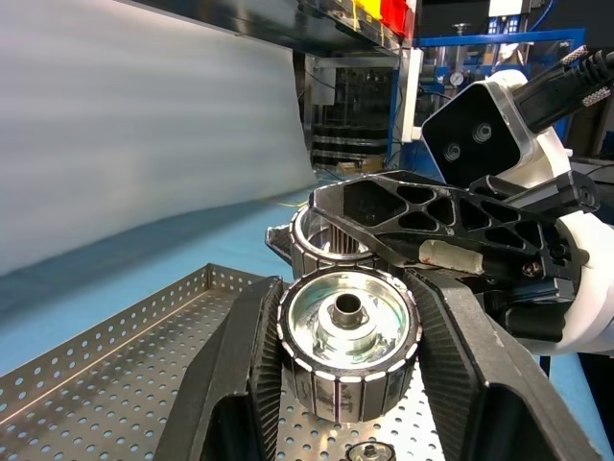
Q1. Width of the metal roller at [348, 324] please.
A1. Looks like 28 mm.

